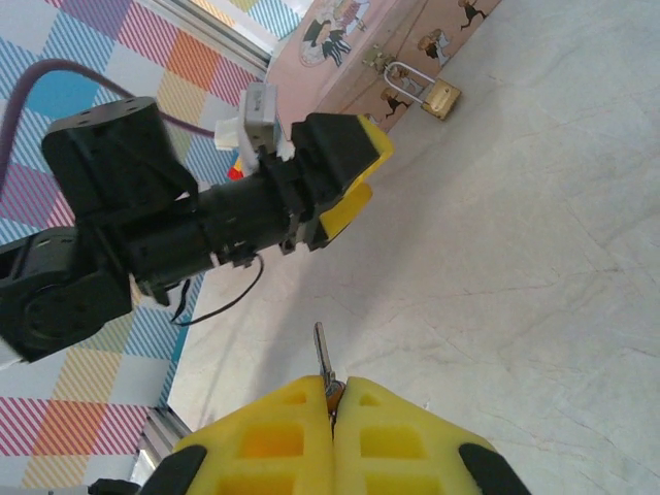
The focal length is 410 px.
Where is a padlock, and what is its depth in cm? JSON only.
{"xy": [443, 95], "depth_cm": 36.8}
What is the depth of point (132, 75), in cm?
72.0
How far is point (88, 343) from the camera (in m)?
0.680
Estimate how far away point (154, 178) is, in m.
0.240
